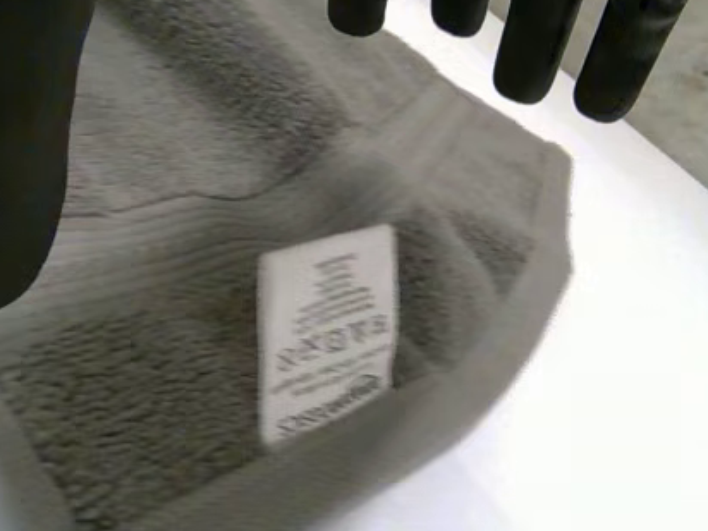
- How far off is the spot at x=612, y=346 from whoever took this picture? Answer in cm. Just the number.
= 30.1
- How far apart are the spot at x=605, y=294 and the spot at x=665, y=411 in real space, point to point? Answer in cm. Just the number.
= 6.8
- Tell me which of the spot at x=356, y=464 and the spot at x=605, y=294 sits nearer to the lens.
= spot at x=356, y=464
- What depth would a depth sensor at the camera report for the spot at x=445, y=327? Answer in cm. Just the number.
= 24.3
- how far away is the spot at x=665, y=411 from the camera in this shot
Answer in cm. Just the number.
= 28.5
